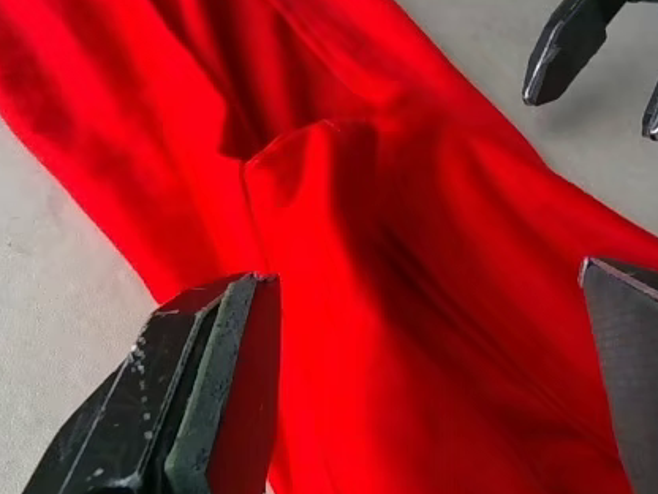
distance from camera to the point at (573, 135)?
0.311 metres
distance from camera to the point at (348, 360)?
0.174 metres
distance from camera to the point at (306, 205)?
0.192 metres
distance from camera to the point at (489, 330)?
0.224 metres
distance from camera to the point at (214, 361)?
0.070 metres
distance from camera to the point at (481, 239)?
0.241 metres
